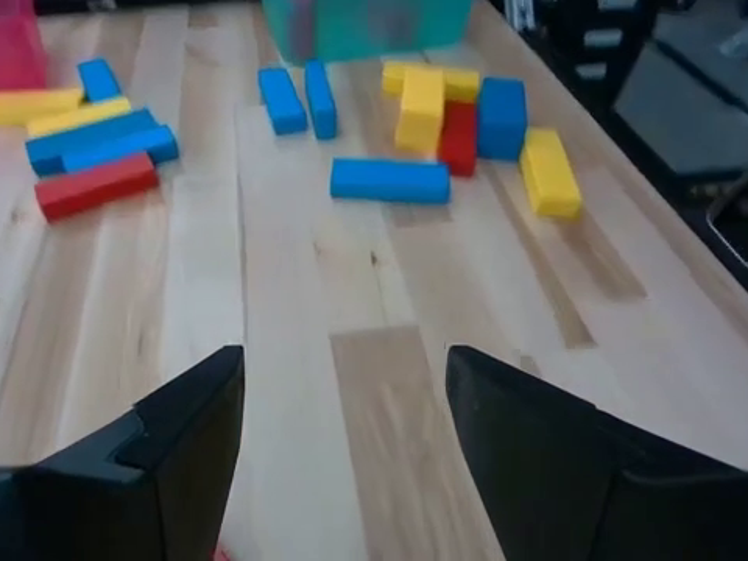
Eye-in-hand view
- Moving leftward in the image from the yellow block at pixel (97,111), is the gripper heading toward or away from the blue block at pixel (381,179)?
= away from
- Suppose this picture is shown in a mirrored, selfie-style preview. Does the blue block at pixel (381,179) appear on the left or right side of the yellow block at pixel (97,111)?
= left
